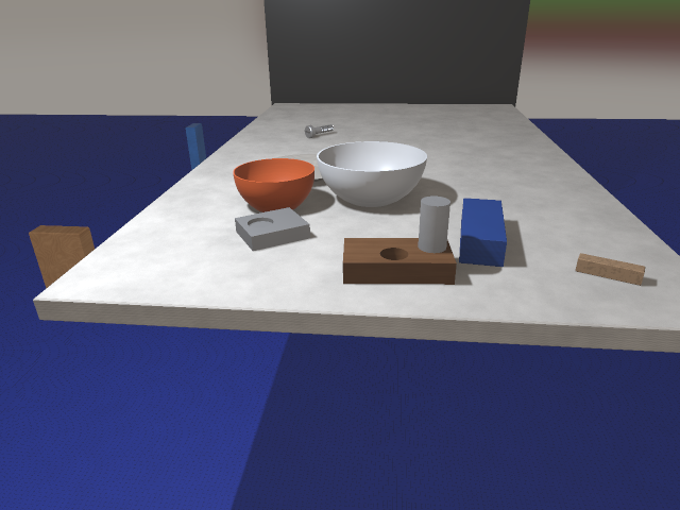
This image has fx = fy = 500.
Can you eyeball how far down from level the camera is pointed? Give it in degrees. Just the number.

27

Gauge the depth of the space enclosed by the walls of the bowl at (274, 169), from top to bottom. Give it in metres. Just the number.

0.056

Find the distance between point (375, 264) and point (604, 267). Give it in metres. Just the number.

0.266

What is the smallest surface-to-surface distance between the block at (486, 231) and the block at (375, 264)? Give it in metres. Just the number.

0.014

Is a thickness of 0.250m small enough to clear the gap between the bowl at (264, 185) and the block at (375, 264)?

nope

